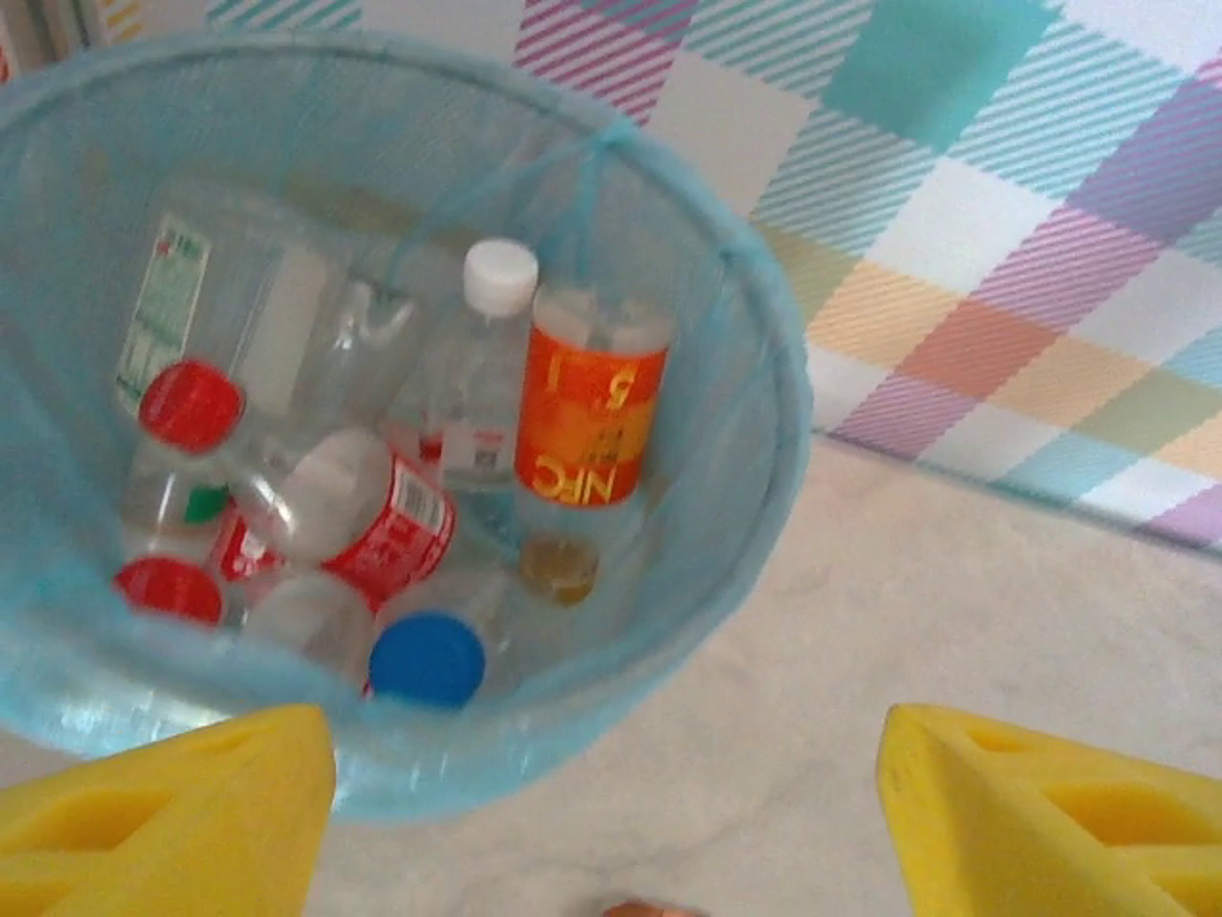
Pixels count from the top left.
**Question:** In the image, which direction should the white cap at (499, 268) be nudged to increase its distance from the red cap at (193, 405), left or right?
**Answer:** right

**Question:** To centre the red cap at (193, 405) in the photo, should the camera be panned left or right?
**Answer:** left

